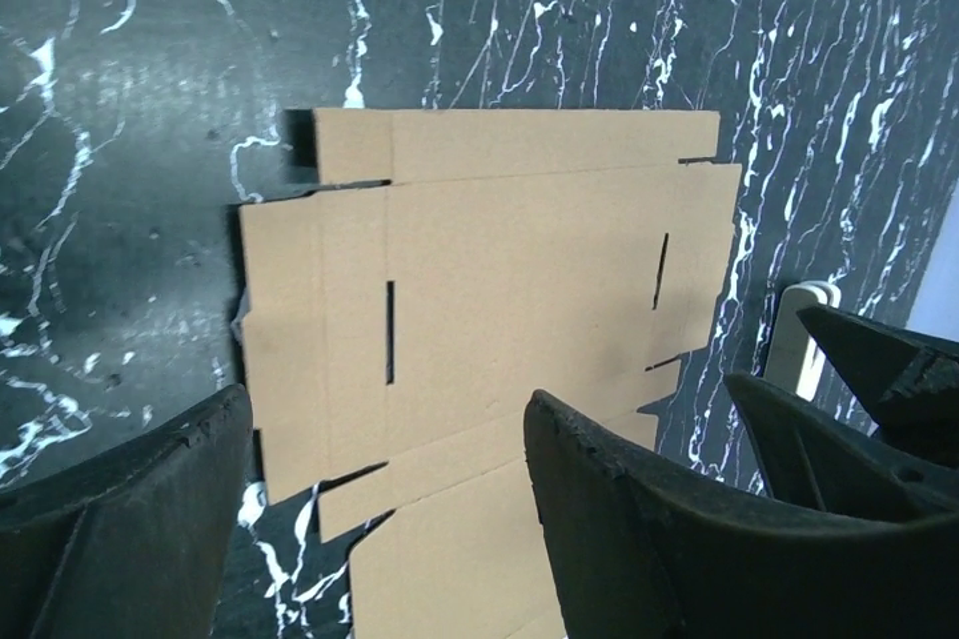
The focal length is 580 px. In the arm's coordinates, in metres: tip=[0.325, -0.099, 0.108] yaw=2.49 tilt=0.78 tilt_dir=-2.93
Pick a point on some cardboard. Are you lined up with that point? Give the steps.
Cardboard: pixel (461, 286)
Where the gripper would land if lowered straight down: (261, 310)
Error right in the picture ≈ 0.098 m
Error up in the picture ≈ -0.003 m
Picture right, in the arm's axes = (cos(yaw), sin(yaw)) = (cos(2.49), sin(2.49)) = (-0.795, 0.606)
Picture up, in the arm's axes = (-sin(yaw), cos(yaw)) = (-0.606, -0.795)
Move = error right · picture right + error up · picture up = 0.098 · (-0.795, 0.606) + (-0.003) · (-0.606, -0.795) = (-0.076, 0.062) m
Goal = tip + move = (0.325, -0.099) + (-0.076, 0.062) = (0.249, -0.037) m
Length of the move = √((-0.076)² + 0.062²) = 0.098 m
Lined up (within 0.02 m)? 0.098 ≥ 0.02, so no
